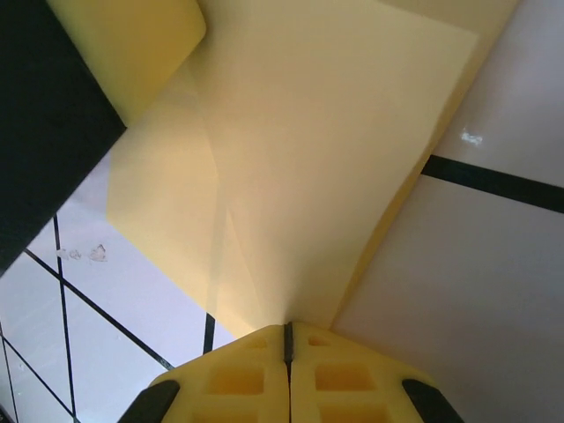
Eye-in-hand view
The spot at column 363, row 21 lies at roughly 6.6 centimetres from the camera.
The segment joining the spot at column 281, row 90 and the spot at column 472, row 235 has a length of 5.1 centimetres.
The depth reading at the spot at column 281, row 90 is 8.0 centimetres.
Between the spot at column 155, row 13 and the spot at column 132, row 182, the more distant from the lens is the spot at column 132, row 182.
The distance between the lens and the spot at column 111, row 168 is 12.6 centimetres.
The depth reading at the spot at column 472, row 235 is 6.5 centimetres.
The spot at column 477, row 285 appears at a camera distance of 6.6 centimetres.
